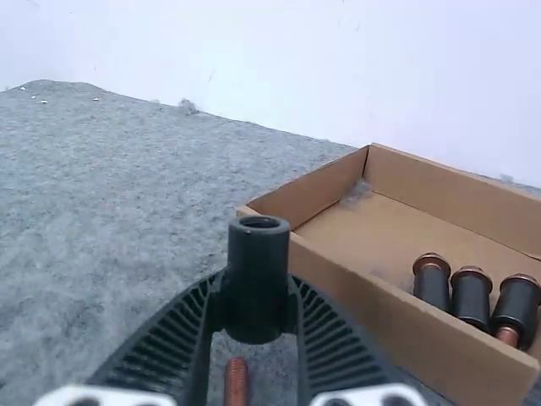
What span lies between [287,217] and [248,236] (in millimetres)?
170

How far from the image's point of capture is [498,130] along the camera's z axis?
387mm

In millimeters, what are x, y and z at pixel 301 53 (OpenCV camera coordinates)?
(26, -174, 445)

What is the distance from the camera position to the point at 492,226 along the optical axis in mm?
278

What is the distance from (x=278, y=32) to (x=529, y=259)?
34.7 cm

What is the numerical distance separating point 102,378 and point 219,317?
1.66 inches

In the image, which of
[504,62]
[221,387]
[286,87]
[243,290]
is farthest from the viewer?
[286,87]

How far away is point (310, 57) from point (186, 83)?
193 millimetres

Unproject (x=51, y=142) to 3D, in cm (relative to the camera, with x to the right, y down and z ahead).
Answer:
(-24.2, -6.5, 40.6)

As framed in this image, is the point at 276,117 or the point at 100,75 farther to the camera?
the point at 100,75

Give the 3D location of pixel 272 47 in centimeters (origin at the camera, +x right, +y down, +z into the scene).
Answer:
(-0.8, -18.7, 45.9)

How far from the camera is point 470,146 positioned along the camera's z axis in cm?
40.5

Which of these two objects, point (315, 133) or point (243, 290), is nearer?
point (243, 290)

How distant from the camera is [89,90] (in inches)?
23.44

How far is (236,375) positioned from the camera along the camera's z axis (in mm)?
169

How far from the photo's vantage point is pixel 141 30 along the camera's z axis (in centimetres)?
53.7

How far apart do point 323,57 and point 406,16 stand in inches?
3.77

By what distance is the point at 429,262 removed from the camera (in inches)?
8.79

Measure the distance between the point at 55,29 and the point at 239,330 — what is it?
686 millimetres

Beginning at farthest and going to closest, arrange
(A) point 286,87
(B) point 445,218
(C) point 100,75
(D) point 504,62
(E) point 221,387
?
(C) point 100,75
(A) point 286,87
(D) point 504,62
(B) point 445,218
(E) point 221,387

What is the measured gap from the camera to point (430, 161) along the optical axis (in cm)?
30.3

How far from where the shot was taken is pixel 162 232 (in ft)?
0.863

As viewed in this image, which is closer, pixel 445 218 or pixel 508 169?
pixel 445 218
